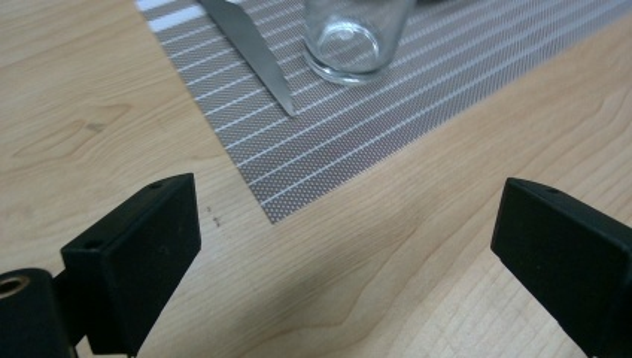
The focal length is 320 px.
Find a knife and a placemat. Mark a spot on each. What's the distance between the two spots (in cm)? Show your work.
Knife: at (254, 51), depth ≈ 20.5 cm
Placemat: at (474, 42), depth ≈ 22.2 cm
Gap across the image ≈ 15.0 cm
Depth gap = 22.2 − 20.5 = 1.7 cm
Straight-line distance = √(gap across the image² + depth gap²) = √(15.0² + 1.7²) = 15.1 cm
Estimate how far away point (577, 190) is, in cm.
18.0
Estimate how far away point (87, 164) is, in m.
0.169
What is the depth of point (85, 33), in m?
0.206
